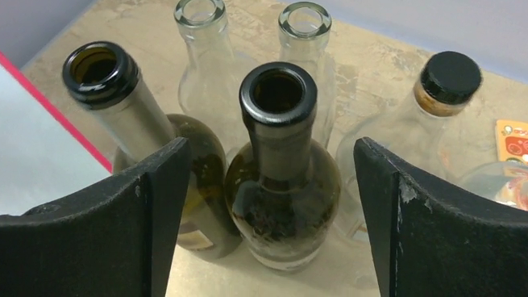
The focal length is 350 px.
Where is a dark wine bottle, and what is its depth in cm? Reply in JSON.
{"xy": [283, 179], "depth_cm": 17.3}
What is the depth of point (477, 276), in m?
0.062
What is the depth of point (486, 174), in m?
0.261
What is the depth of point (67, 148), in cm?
30.2
